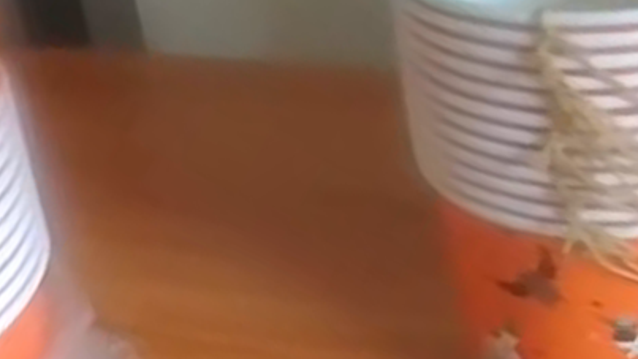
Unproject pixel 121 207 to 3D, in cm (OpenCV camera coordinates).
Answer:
(-12.2, 1.8, 76.0)

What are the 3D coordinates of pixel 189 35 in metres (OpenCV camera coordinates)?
(-0.129, -0.144, 1.211)

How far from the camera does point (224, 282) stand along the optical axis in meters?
0.68

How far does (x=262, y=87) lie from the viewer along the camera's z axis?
2.948 ft

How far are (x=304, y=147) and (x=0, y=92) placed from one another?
414 mm

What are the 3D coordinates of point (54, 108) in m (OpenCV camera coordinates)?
(-0.180, -0.049, 0.838)

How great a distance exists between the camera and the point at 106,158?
804 millimetres

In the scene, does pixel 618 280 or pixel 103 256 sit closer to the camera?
pixel 618 280

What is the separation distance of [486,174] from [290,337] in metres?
0.22

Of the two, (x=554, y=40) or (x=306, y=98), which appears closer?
(x=554, y=40)

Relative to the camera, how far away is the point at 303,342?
62.8 cm

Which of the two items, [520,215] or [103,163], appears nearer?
[520,215]

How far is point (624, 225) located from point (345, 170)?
40.3cm

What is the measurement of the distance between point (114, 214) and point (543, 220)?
0.38 m

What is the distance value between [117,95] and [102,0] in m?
0.33

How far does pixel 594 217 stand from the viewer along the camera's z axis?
0.43 meters

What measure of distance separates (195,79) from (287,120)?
88 millimetres

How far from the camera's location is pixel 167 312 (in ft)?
2.10

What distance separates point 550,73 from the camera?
39.4 centimetres

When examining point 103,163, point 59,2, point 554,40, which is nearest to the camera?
point 554,40

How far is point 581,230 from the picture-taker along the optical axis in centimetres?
42.4

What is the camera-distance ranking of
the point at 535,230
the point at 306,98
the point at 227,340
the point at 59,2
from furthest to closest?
the point at 59,2 → the point at 306,98 → the point at 227,340 → the point at 535,230

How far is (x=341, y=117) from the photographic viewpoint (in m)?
0.87
